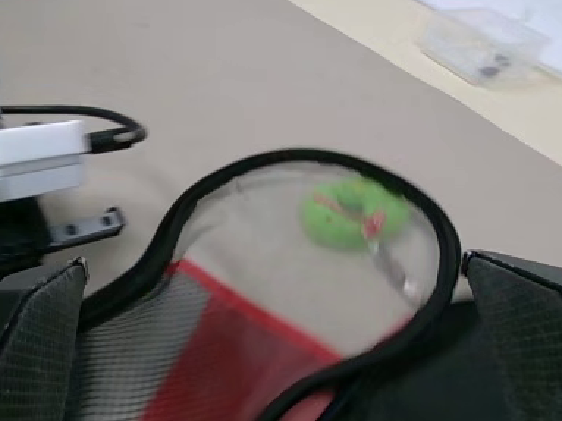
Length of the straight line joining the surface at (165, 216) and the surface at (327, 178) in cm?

12.9

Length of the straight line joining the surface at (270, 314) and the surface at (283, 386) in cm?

4.8

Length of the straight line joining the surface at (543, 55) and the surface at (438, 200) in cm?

37.0

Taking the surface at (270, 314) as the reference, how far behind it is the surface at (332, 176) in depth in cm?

10.9

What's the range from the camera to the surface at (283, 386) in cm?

29.0

